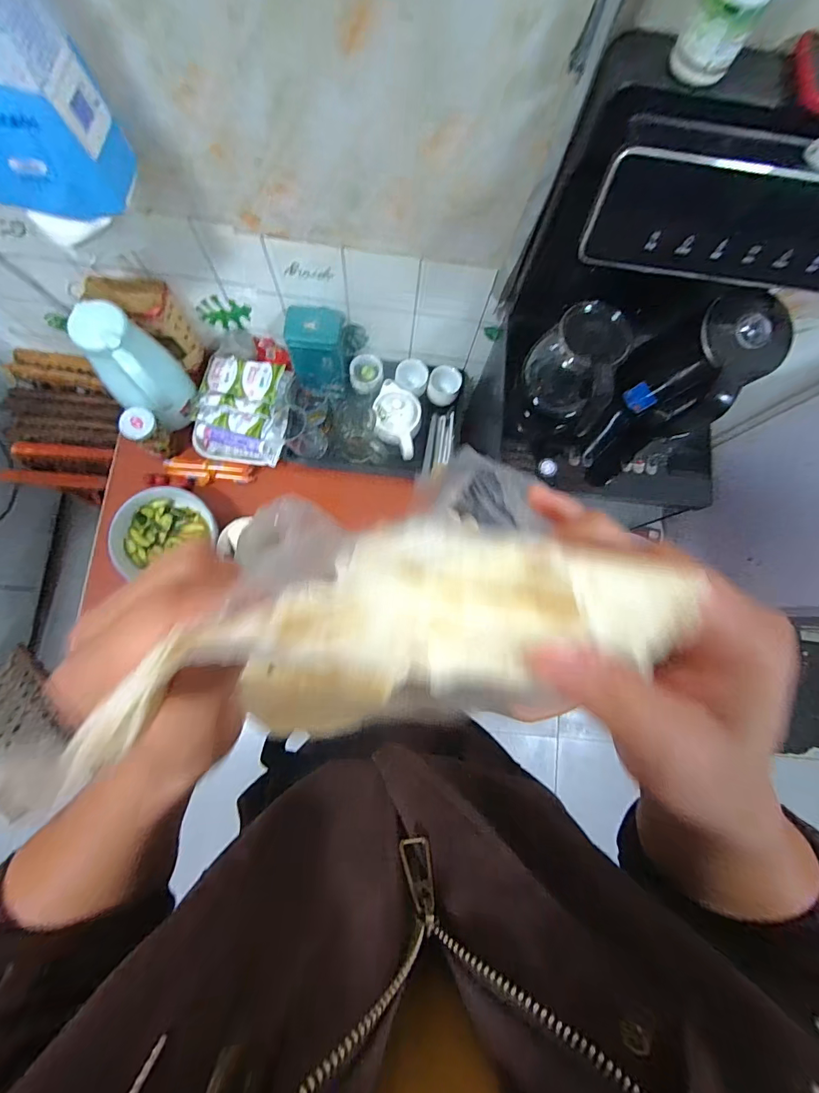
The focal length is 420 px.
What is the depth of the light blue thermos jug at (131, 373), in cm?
74.0
